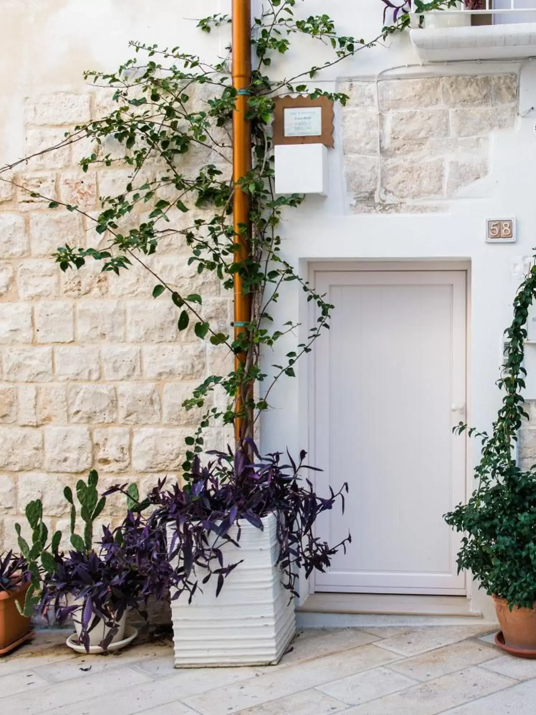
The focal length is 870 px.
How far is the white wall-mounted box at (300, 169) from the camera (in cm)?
459.0
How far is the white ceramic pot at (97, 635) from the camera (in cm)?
443.8
